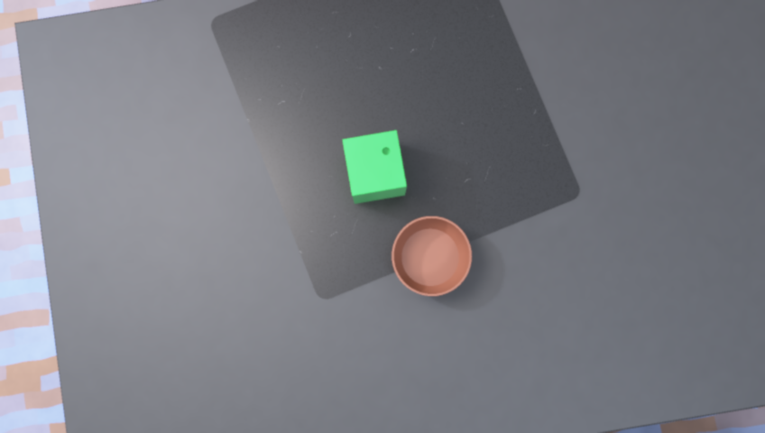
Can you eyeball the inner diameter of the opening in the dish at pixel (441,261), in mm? 82 millimeters
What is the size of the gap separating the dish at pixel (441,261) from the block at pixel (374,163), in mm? 33 millimeters
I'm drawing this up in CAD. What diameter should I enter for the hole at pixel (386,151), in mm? 9 millimeters
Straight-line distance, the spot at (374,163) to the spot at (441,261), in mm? 143 millimeters
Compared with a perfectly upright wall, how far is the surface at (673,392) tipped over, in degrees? 90 degrees
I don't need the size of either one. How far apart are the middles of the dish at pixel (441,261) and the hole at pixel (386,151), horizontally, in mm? 119 millimeters
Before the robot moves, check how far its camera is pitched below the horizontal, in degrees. 85 degrees
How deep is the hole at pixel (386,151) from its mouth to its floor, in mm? 5 millimeters
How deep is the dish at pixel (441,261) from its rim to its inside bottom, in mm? 29 millimeters
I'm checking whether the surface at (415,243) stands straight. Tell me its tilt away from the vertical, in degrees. 90 degrees
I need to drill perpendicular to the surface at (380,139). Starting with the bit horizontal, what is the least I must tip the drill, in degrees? 90 degrees
